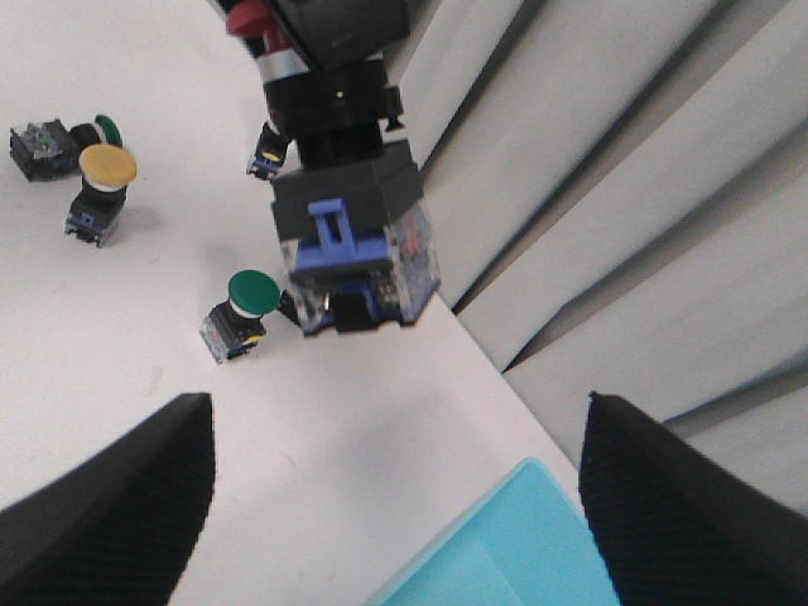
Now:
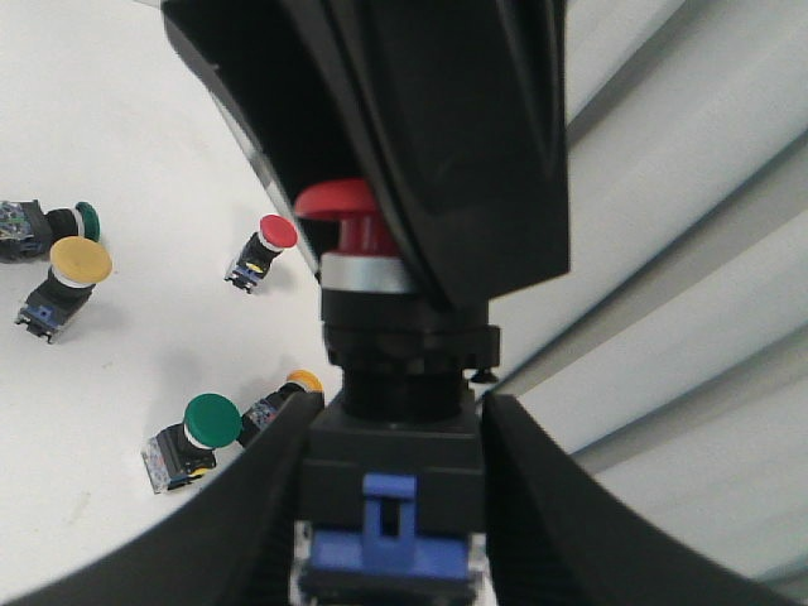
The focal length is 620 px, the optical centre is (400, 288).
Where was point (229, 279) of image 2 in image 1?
[250, 172]
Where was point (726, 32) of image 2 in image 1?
out of view
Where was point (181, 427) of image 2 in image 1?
[228, 303]
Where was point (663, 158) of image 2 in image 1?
out of view
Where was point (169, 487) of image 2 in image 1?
[229, 357]
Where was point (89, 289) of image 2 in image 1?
[122, 192]
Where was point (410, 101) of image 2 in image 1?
moved
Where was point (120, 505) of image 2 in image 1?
[190, 375]
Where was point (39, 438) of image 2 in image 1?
[109, 327]
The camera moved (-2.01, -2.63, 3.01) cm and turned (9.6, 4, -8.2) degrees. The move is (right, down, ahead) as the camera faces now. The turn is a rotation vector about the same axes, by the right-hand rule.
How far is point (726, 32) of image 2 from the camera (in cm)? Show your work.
Same point in image 1: out of view, so can't triangulate
Depth by eye: about 42.5 cm
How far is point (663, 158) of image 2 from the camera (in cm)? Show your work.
Same point in image 1: out of view, so can't triangulate
Depth by eye: about 43.2 cm
